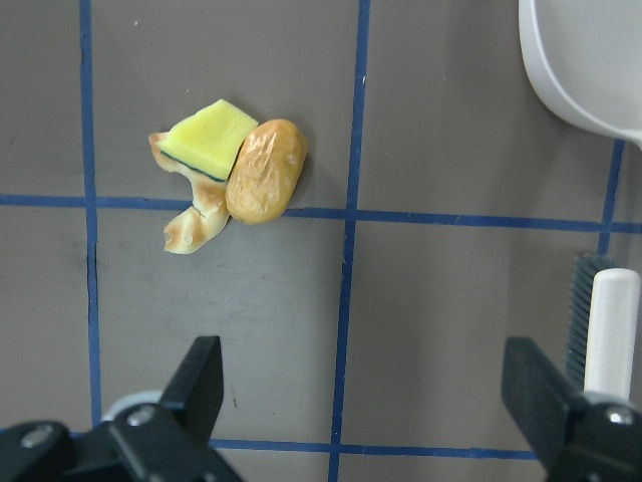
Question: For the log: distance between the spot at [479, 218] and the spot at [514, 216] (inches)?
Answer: 1.3

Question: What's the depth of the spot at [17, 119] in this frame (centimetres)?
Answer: 42.0

